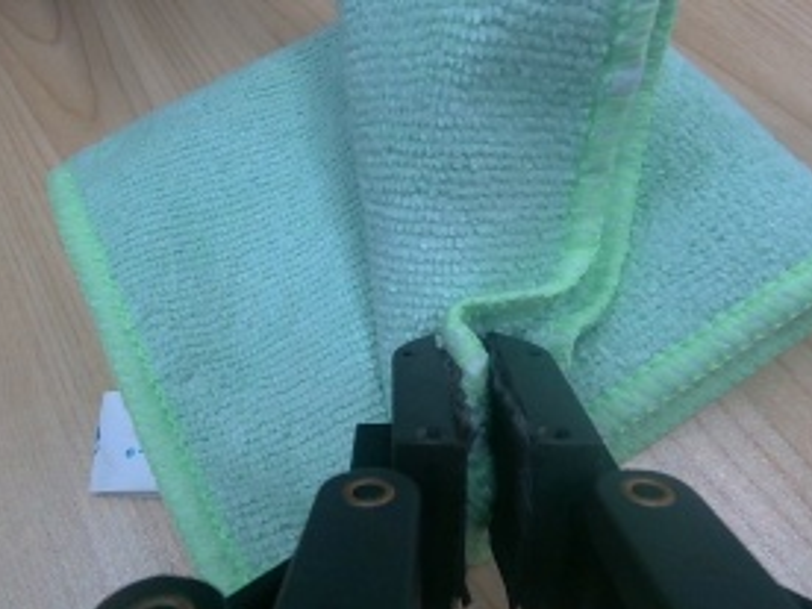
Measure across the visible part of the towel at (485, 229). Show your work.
True span ≈ 12.4 cm
Opposite edges: (115, 376), (753, 124)
Span in the image = √((753 - 115)² + (376 - 124)²) = 686 px
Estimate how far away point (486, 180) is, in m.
0.10
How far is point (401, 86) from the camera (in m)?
0.10
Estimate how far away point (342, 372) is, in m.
0.11
